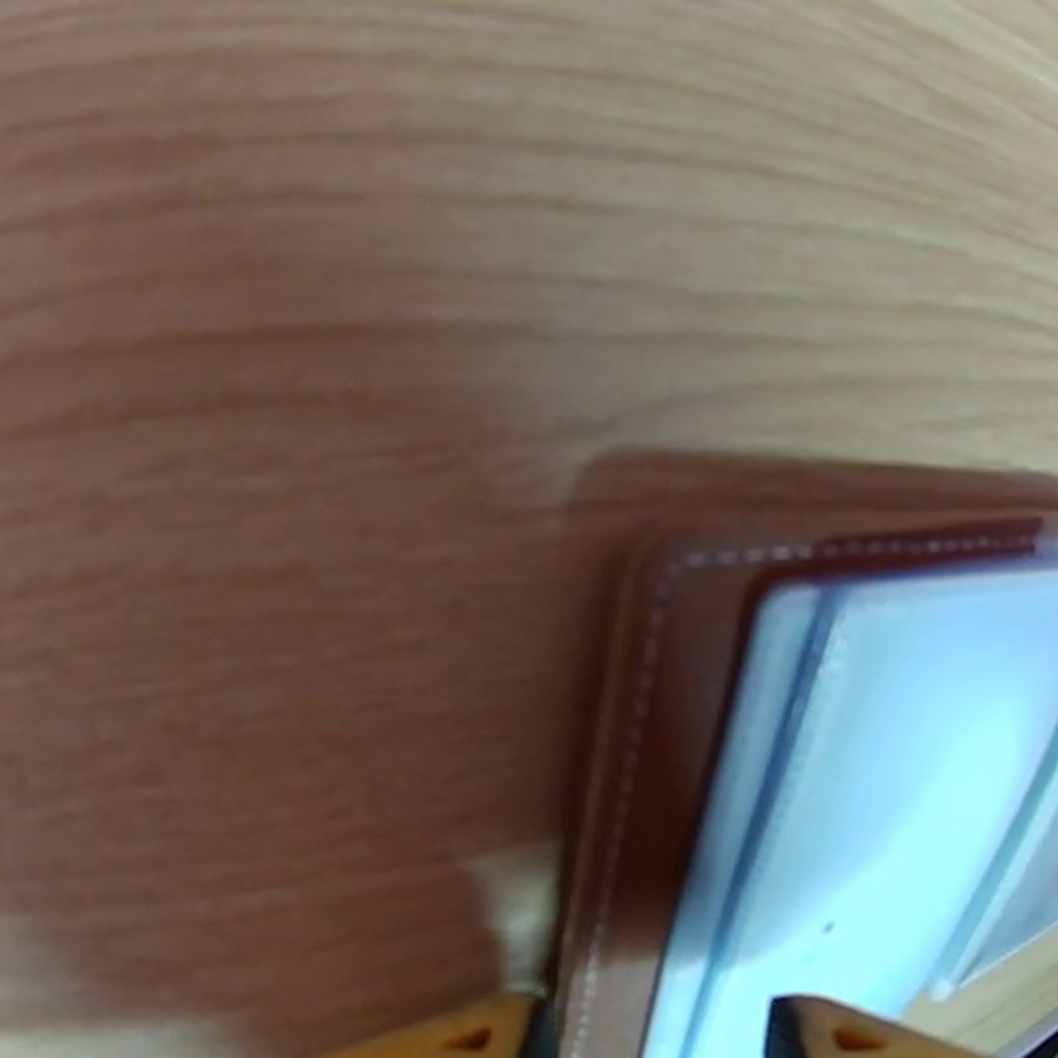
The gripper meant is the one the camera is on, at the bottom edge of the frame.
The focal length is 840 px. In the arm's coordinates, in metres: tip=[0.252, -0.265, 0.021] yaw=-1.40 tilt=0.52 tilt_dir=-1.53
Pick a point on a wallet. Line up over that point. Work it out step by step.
Wallet: at (888, 748)
Going straight down, the gripper lands at: (640, 991)
Offset right in the image ~ 0.031 m
Offset up in the image ~ 0.028 m
Image right, in the arm's axes = (cos(yaw), sin(yaw)) = (cos(-1.40), sin(-1.40)) = (0.170, -0.985)
Image up, in the arm's axes = (-sin(yaw), cos(yaw)) = (0.985, 0.170)
Move = offset right * image right + offset up * image up = 0.031 * (0.170, -0.985) + 0.028 * (0.985, 0.170) = (0.033, -0.026) m
New position = tip + move = (0.252, -0.265) + (0.033, -0.026) = (0.285, -0.291) m
Distance to move = sqrt(0.033**2 + (-0.026)**2) = 0.042 m
Lined up before the move (within 0.02 m)? 0.042 >= 0.02, so no
